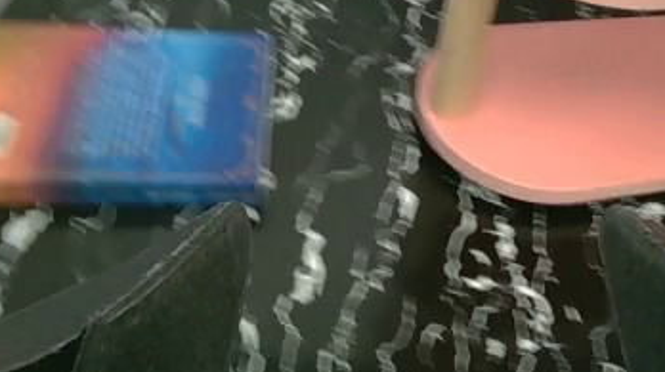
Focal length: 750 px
Question: Mirror this picture across its horizontal midline: is the book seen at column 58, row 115 now right or left of centre?
Answer: left

Question: Suppose the robot wants the book dead centre in its view. Should it rotate the camera right or left?
Answer: left

